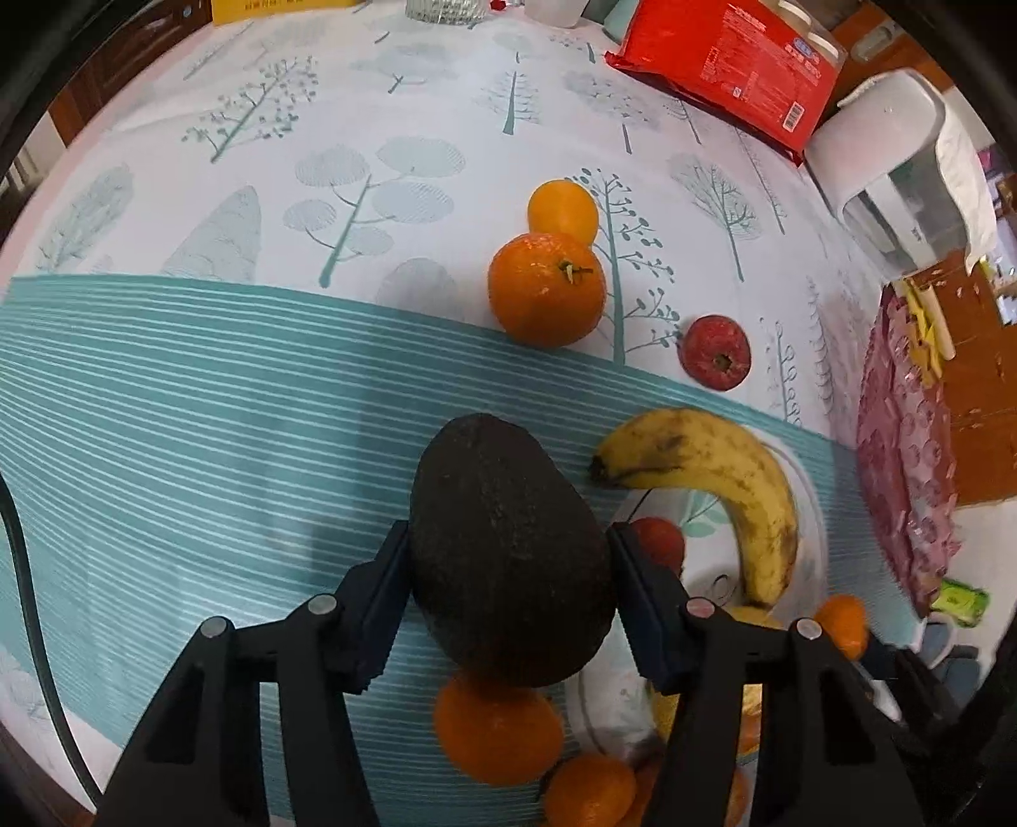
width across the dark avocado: 5 centimetres
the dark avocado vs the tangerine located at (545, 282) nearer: The dark avocado
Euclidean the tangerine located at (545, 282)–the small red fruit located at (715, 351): 9 centimetres
